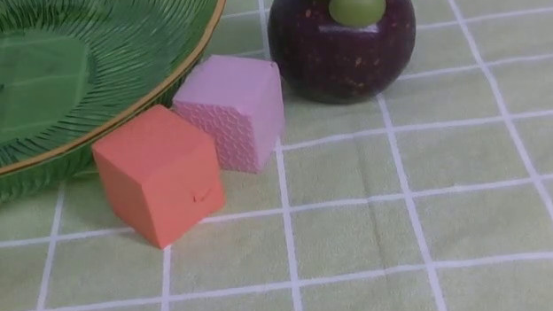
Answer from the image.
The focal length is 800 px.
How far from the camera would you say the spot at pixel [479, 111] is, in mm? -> 353 mm
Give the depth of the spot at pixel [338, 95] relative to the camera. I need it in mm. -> 357 mm
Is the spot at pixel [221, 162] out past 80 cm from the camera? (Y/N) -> N
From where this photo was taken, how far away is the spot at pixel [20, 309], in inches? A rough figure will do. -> 11 in
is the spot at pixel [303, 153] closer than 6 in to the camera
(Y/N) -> N
